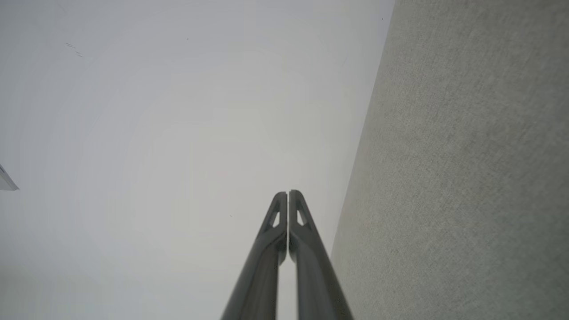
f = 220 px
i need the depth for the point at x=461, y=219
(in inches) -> 6.3 inches
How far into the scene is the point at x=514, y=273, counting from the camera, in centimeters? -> 12.2 centimeters
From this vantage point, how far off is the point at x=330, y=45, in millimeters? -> 502 millimeters
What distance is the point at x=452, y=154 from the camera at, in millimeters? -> 171 millimeters
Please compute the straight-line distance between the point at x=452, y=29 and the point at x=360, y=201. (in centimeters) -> 26.7 centimeters
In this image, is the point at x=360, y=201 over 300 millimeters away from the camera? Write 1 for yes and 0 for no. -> 1
